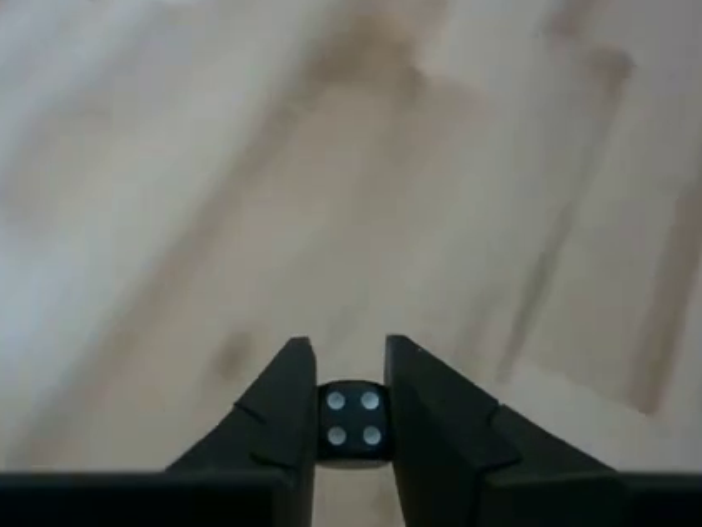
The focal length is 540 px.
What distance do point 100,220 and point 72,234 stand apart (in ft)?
0.041

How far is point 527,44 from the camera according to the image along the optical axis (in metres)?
0.258

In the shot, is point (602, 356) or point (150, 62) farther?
point (150, 62)

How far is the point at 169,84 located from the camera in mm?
255

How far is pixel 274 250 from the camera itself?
0.675 feet

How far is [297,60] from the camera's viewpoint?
0.850ft

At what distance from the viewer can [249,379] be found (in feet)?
0.593

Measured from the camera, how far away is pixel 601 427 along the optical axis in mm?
171

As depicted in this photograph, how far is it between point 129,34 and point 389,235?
0.607 feet

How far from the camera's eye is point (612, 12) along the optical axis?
10.52 inches

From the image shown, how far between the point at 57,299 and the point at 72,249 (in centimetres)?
2.3

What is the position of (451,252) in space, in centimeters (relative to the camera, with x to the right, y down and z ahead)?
(3.6, -0.4, 20.3)

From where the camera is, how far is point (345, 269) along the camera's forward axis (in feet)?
0.659

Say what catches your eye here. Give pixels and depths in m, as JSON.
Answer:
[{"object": "table", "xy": [99, 209], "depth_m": 0.218}, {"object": "small black die", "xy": [352, 421], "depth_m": 0.093}]

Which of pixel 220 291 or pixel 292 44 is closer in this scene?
pixel 220 291

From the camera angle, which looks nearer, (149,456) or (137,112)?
(149,456)

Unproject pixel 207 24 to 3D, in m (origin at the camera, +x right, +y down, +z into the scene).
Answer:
(-0.076, -0.125, 0.276)

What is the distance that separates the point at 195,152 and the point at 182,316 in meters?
0.079
